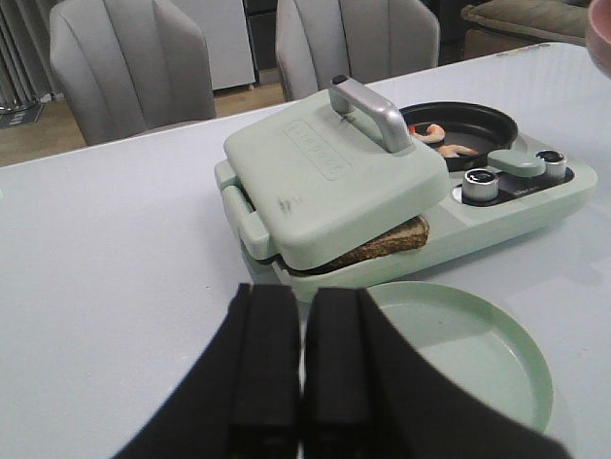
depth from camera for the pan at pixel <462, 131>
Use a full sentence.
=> The camera is separated from the pan at pixel <462, 131> by 61.3 centimetres.
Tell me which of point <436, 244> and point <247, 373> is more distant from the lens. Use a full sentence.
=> Between point <247, 373> and point <436, 244>, the one that lies farther from the camera is point <436, 244>.
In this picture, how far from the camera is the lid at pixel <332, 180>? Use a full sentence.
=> The estimated depth of the lid at pixel <332, 180> from the camera is 43.1 centimetres.
